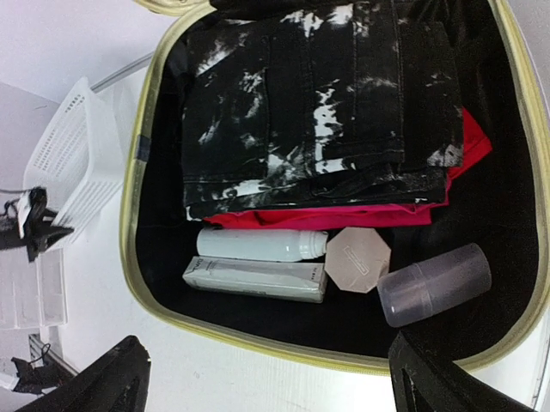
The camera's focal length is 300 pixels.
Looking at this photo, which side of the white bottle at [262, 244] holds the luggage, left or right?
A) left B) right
A
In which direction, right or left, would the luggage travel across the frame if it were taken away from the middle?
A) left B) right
A
